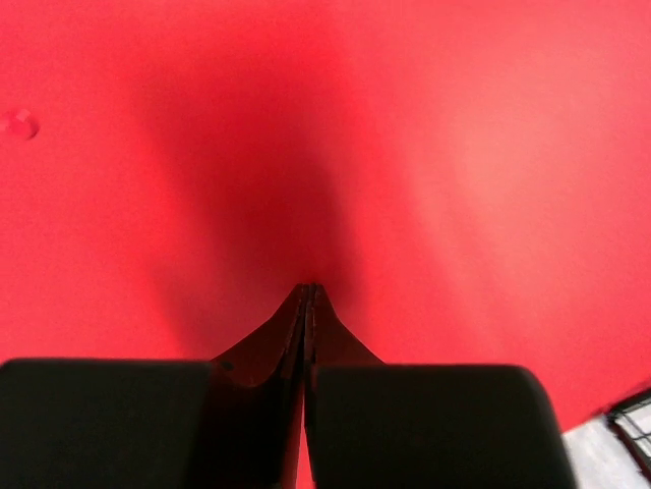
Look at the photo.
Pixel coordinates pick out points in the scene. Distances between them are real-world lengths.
distance the spot at column 31, row 88 to the spot at column 521, row 146:
152mm
distance the spot at column 394, row 41 to the spot at column 572, row 114:
59mm
distance the spot at column 634, row 224 to the spot at column 162, row 281:
164mm
estimated depth of the spot at column 162, row 281:
143mm
estimated depth of the spot at column 394, row 41:
116mm
sensor-to-spot at column 31, row 88 distance:
118mm
distance from camera to the spot at column 521, row 146:
126mm
the spot at column 572, row 114 observed depth:
121mm
